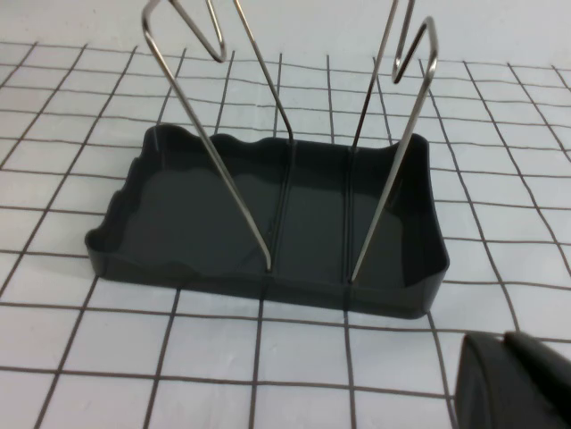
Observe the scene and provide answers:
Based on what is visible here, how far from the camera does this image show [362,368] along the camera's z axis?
0.289m

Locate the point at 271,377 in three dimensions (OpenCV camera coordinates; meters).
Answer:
(-0.006, 0.078, 0.281)

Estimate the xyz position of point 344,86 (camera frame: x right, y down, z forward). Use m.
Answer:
(0.059, -0.134, 0.519)

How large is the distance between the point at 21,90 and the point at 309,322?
1.124ft

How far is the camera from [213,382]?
277mm

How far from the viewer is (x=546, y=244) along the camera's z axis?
370 mm

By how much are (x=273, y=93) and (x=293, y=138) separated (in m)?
0.073

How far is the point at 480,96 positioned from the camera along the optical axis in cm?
51.9

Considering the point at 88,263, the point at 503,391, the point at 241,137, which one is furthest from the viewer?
the point at 241,137

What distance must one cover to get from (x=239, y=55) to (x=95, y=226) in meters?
0.274

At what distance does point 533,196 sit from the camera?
40.9 centimetres

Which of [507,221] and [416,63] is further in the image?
[416,63]

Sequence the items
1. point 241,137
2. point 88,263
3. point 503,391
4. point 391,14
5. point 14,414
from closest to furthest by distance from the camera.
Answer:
point 503,391, point 14,414, point 88,263, point 241,137, point 391,14

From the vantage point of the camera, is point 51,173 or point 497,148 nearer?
point 51,173

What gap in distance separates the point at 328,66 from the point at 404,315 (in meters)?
0.316

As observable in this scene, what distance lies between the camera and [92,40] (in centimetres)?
55.1

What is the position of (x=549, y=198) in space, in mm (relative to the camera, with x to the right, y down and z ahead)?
(198, -20, 407)

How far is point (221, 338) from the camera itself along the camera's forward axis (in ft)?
0.974

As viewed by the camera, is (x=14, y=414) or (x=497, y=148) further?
(x=497, y=148)

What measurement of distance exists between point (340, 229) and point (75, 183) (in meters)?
0.190

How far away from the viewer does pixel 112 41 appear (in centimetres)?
55.2

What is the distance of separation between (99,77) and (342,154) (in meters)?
0.249

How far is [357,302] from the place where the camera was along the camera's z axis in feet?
1.012
